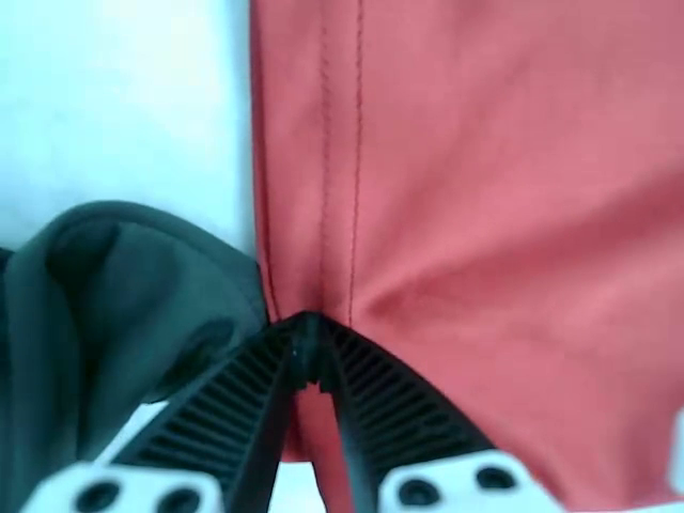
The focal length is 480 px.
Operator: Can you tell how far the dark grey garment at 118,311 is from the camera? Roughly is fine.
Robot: 12 centimetres.
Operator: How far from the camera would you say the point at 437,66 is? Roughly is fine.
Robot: 10 centimetres.
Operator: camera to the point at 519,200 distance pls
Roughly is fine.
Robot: 12 centimetres.
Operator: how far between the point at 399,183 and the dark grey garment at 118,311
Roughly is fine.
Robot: 7 centimetres.
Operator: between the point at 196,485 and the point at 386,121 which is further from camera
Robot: The point at 386,121.
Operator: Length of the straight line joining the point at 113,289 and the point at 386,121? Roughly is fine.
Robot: 7 centimetres.
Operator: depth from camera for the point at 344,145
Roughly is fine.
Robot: 11 centimetres.
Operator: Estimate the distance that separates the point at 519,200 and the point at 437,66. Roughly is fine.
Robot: 4 centimetres.
